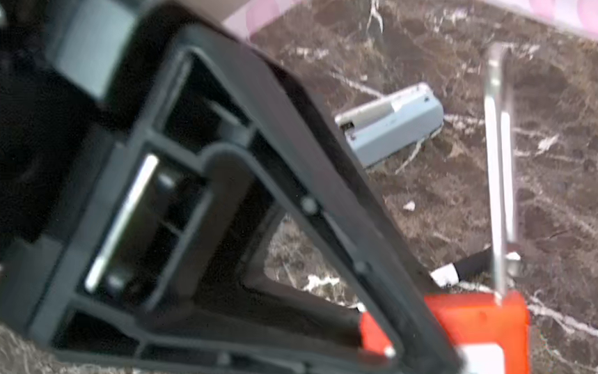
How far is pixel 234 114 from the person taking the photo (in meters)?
0.097

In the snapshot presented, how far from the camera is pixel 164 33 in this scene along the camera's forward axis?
9.4 cm

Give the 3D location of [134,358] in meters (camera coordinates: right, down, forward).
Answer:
(-0.031, 0.032, 0.101)

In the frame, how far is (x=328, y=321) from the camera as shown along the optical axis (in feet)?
0.421

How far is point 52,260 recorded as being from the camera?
101 mm

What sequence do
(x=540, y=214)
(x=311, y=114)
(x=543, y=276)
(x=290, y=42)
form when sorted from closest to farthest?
(x=311, y=114), (x=543, y=276), (x=540, y=214), (x=290, y=42)

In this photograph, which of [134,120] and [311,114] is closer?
[134,120]

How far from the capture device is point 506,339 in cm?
9.2

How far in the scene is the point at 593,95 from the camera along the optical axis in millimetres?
425

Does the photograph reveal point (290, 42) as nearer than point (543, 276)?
No

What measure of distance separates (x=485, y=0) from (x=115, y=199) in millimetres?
605

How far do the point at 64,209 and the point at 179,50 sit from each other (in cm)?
3.4

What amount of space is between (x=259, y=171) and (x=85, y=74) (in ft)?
0.094

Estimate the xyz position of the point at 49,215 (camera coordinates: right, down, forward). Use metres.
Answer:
(-0.043, 0.006, 0.104)

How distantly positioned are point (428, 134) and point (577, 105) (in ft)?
0.494

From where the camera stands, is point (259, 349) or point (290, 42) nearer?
point (259, 349)

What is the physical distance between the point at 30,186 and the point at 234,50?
0.041 meters

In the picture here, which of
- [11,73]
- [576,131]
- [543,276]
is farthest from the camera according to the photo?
[576,131]

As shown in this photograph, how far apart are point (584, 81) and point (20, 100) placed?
490 mm

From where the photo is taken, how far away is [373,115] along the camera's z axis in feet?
1.551

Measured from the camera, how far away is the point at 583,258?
317 millimetres

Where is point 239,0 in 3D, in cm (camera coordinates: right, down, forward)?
(-1.1, -3.8, 12.4)

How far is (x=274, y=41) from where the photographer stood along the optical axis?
67.2 cm
